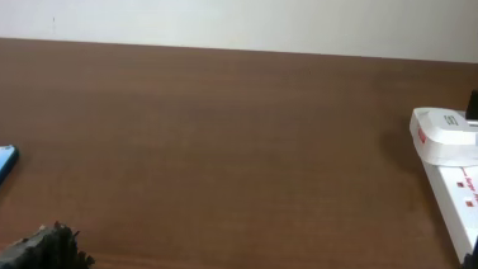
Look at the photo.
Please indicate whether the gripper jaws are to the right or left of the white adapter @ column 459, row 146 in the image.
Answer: Left
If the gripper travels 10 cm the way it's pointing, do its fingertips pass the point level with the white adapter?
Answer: No
